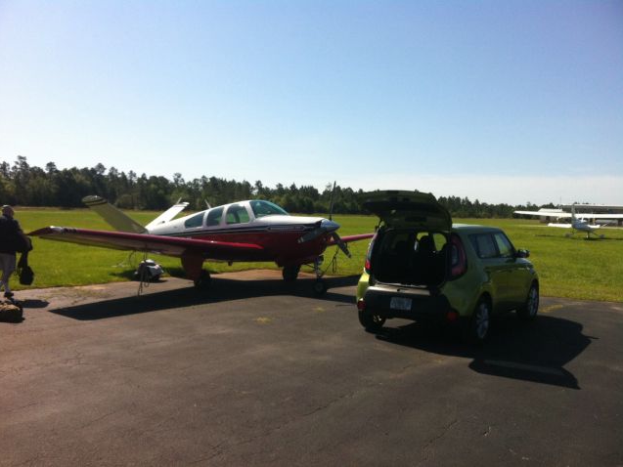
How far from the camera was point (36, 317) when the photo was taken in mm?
8197

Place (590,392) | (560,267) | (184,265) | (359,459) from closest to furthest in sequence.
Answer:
1. (359,459)
2. (590,392)
3. (184,265)
4. (560,267)

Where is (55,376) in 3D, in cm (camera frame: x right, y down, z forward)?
(-283, 158, 511)

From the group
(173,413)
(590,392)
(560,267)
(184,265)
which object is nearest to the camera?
(173,413)

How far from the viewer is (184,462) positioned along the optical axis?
3307mm

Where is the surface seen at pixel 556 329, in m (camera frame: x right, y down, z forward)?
(4.26, 1.67, 8.03)

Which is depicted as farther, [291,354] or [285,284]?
[285,284]

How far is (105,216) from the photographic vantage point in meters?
14.7

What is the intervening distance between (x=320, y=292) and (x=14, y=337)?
6.38 metres

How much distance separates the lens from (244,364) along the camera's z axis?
567 cm

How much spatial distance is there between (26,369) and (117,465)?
2.83 m

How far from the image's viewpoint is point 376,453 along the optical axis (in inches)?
139

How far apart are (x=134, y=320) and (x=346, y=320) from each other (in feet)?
12.3

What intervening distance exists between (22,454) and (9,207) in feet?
23.4

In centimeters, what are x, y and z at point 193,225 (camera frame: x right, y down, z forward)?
(-347, -24, 1356)

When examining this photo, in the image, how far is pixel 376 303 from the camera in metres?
6.81

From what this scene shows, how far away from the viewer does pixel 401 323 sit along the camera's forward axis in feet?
27.0

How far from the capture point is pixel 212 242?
38.1 feet

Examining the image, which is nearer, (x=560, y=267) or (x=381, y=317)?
(x=381, y=317)

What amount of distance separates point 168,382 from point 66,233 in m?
5.48

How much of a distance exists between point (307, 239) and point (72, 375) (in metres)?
7.37

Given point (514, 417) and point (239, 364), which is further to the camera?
point (239, 364)

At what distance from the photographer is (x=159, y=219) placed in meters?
16.1
